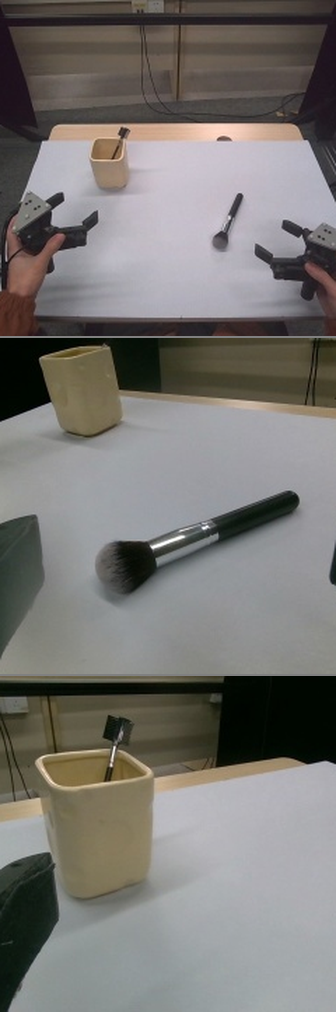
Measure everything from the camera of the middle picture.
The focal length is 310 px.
The spot at <290, 576> appears at a camera distance of 196 mm.
The brush at <192, 538> appears at a camera distance of 215 mm.
The spot at <334, 440> appears at a camera distance of 341 mm.
The spot at <133, 505> appears at a camera distance of 284 mm.
The spot at <120, 575> appears at a camera distance of 192 mm.
